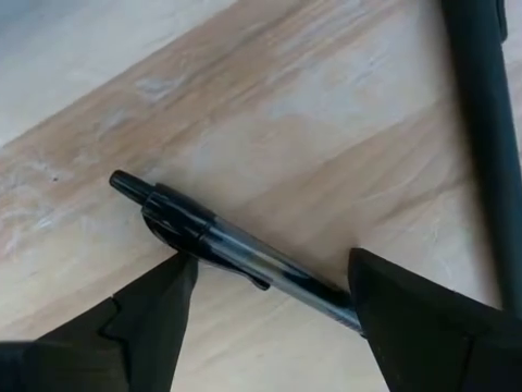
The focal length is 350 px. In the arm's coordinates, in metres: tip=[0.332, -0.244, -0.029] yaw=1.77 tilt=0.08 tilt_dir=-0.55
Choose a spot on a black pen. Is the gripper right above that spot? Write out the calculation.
Black pen: at (235, 254)
Where the gripper would land: (265, 261)
Error right in the image ≈ -0.008 m
Error up in the image ≈ 0.015 m
Image right, in the arm's axes = (cos(yaw), sin(yaw)) = (cos(1.77), sin(1.77)) = (-0.198, 0.980)
Image up, in the arm's axes = (-sin(yaw), cos(yaw)) = (-0.980, -0.198)
Move = error right * image right + error up * image up = -0.008 * (-0.198, 0.980) + 0.015 * (-0.980, -0.198) = (-0.013, -0.011) m
Goal = tip + move = (0.332, -0.244) + (-0.013, -0.011) = (0.319, -0.255) m
Length of the move = sqrt((-0.013)^2 + (-0.011)^2) = 0.017 m
Lined up (within 0.02 m)? 0.017 < 0.02, so yes
